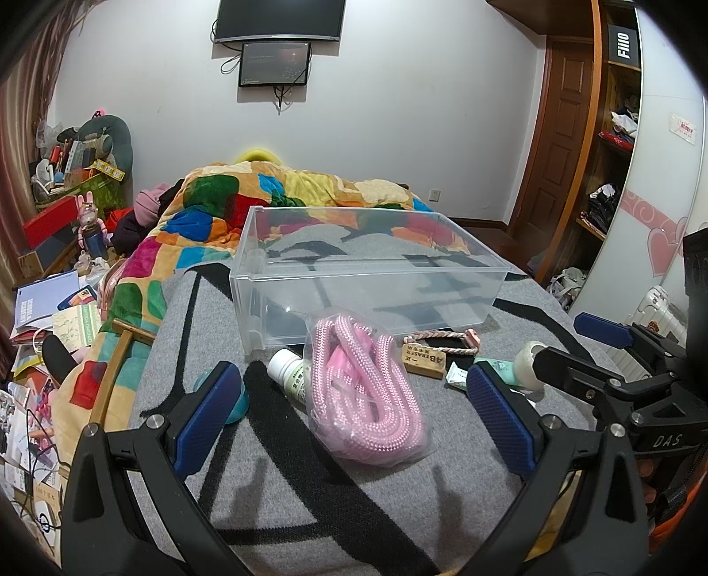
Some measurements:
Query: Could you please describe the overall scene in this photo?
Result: The photo shows a cluttered bedroom, with a clear plastic bin and several small items on a grey and black cloth in the foreground. Behind them is a bed with a colourful patchwork-style cover, and screens are mounted on the pale wall. Black gripper arms with blue pads reach in from the lower edges.
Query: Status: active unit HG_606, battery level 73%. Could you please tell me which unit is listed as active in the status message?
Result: Unit HG_606
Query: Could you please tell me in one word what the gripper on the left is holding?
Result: Nothing
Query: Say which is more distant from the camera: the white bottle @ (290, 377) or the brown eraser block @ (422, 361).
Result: brown eraser block
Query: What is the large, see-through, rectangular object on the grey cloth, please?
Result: It is a clear plastic storage bin.
